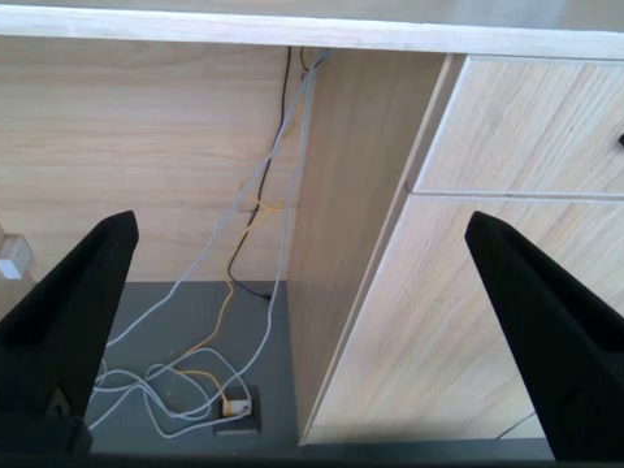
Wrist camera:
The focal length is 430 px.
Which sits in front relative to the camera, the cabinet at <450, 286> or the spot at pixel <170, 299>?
The cabinet at <450, 286>.
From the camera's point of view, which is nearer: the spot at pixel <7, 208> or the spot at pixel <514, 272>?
The spot at pixel <514, 272>.
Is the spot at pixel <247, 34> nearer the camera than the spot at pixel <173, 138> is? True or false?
True.
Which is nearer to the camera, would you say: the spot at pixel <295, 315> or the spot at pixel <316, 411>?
The spot at pixel <316, 411>.
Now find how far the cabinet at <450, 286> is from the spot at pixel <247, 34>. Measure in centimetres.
Roughly 37.0 centimetres.
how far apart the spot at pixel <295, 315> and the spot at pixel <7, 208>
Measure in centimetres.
Roughly 72.9 centimetres.
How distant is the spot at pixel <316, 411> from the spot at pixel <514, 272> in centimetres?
Roughly 76.6 centimetres.
